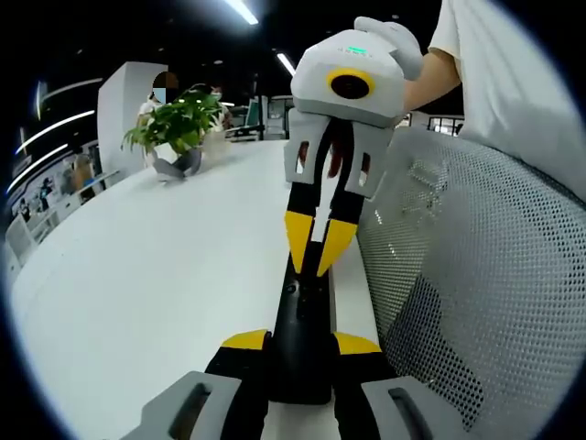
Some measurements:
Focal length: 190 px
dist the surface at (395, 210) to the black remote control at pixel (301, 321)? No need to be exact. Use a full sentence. A straight line from the surface at (395, 210) to the black remote control at pixel (301, 321) would be 16 centimeters long.
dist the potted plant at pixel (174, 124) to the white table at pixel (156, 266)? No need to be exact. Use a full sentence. A straight line from the potted plant at pixel (174, 124) to the white table at pixel (156, 266) would be 52 centimeters long.
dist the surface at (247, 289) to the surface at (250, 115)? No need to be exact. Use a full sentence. A straight line from the surface at (247, 289) to the surface at (250, 115) would be 173 centimeters long.
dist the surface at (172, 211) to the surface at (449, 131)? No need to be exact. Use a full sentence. A straight line from the surface at (172, 211) to the surface at (449, 131) would be 637 centimeters long.
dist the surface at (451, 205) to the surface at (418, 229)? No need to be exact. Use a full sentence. A straight line from the surface at (451, 205) to the surface at (418, 229) would be 4 centimeters long.
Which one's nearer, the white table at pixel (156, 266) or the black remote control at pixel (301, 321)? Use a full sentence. Of the white table at pixel (156, 266) and the black remote control at pixel (301, 321), the shallower in depth is the black remote control.
